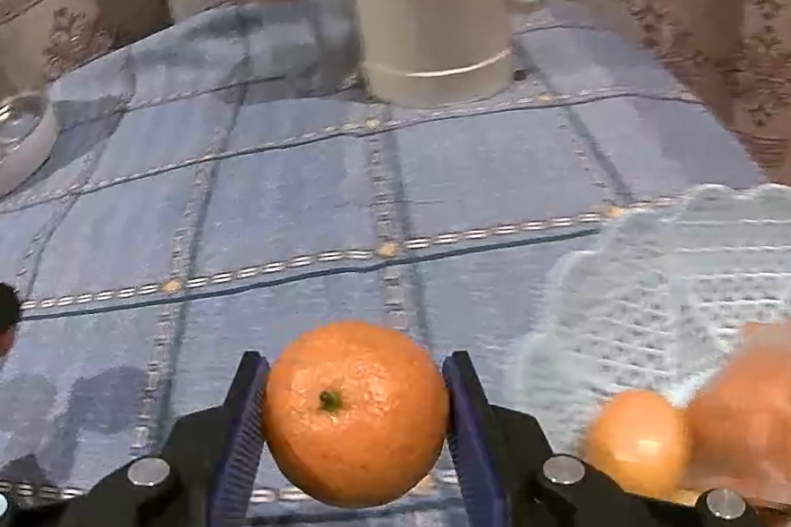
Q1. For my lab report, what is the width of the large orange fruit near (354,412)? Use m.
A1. roughly 0.036 m

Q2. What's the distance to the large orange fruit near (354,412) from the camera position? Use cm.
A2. Maybe 9.8 cm.

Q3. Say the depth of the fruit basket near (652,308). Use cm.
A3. 20.5 cm, roughly.

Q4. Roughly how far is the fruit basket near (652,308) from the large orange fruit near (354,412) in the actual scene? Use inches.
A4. I get 6.5 in.

